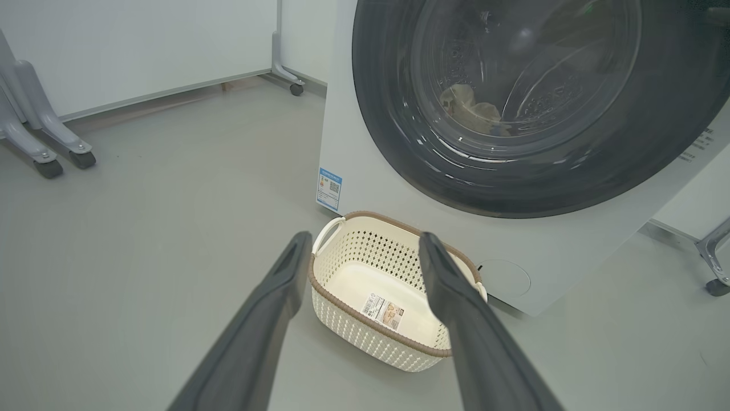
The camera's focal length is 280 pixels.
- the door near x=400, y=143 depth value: 0.509 m
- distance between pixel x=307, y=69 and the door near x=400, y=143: 1.124 m
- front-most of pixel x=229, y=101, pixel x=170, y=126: pixel x=170, y=126
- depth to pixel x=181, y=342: 0.476 m
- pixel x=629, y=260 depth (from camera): 0.866 m
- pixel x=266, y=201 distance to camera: 0.786 m
